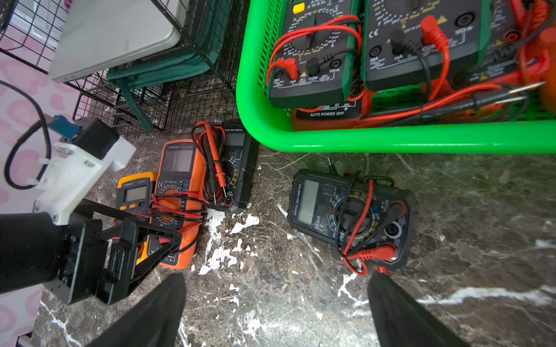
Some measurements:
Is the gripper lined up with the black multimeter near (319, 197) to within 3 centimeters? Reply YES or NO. NO
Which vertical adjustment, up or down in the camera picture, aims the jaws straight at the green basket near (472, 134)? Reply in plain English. For the jaws to point directly at the green basket, the camera frame direction is up.
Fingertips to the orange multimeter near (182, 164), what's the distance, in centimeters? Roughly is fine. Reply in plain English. Straight-line range from the fingertips to the orange multimeter near (182, 164): 24 centimeters.
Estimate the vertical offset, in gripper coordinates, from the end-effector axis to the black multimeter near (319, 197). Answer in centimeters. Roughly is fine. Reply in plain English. The up/down offset of the black multimeter near (319, 197) from the tool axis, in the end effector's frame, is 2 centimeters down.
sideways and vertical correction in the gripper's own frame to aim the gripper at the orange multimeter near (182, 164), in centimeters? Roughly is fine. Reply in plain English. Aligning the claw with the orange multimeter near (182, 164) in the gripper's frame takes 14 centimeters to the left and 3 centimeters down.
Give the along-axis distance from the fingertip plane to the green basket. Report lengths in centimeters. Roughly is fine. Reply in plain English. The axial distance from the jaws to the green basket is 5 centimeters.
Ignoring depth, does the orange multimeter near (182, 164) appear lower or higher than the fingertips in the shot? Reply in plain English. The orange multimeter near (182, 164) is higher in the shot.
